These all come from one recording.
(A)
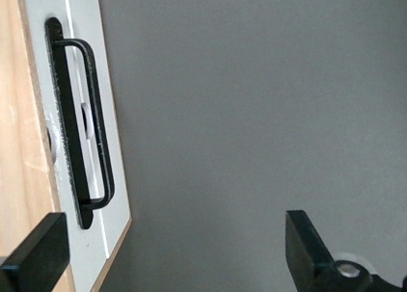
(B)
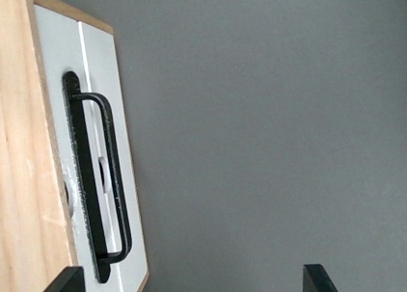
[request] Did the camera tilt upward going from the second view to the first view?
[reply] no
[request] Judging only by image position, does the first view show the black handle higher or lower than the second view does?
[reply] higher
